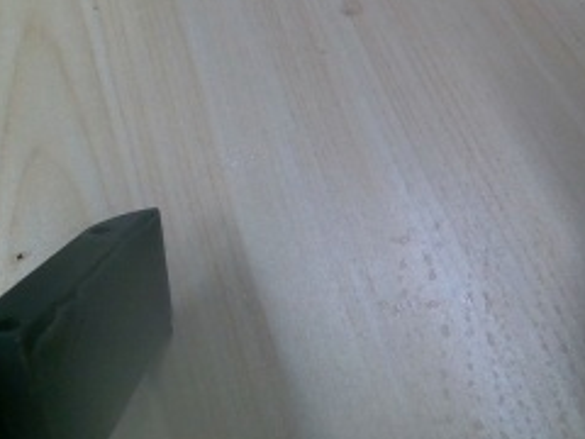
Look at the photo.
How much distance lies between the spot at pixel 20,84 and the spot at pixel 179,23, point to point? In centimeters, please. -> Roughly 4.1 cm in a straight line.
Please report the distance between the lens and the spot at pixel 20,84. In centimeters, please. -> Its depth is about 13.5 cm.
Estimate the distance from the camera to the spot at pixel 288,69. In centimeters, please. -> Approximately 12.8 cm.
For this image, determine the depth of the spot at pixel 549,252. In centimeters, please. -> It's about 10.1 cm away.
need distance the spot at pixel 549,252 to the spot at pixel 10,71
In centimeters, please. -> About 13.3 cm.
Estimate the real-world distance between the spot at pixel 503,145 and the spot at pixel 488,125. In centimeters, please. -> Looks like 0.6 cm.
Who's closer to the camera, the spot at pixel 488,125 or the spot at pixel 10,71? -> The spot at pixel 488,125 sits closer.
